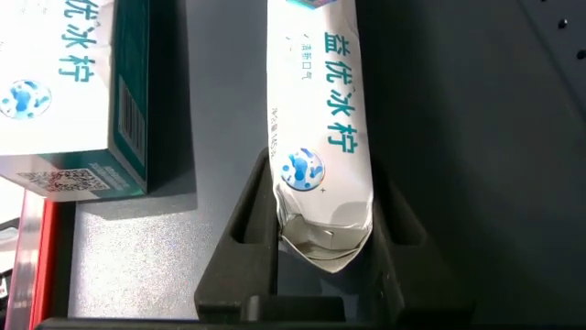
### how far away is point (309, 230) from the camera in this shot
Around 9.3 cm.

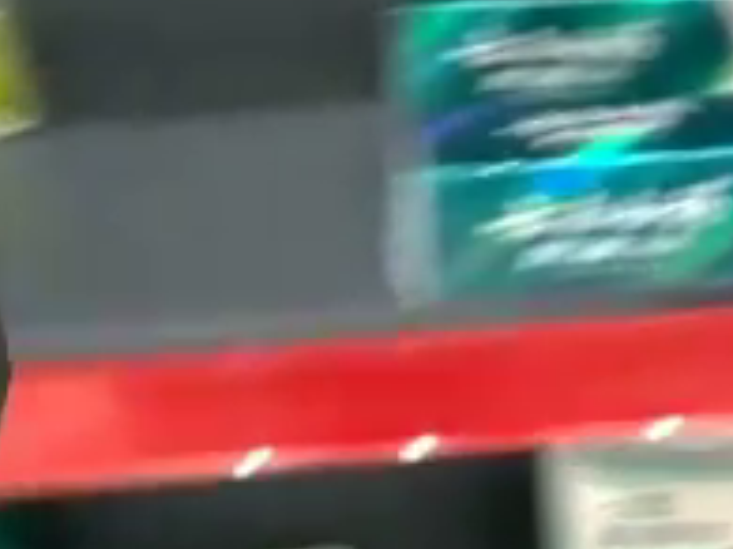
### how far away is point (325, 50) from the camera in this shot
Around 52.1 cm.

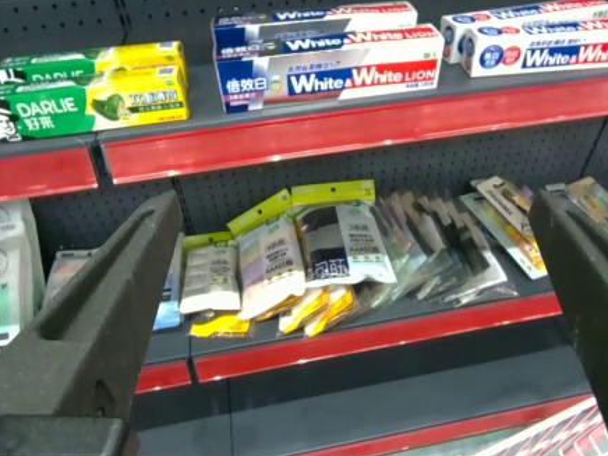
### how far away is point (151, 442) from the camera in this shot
Around 102.5 cm.

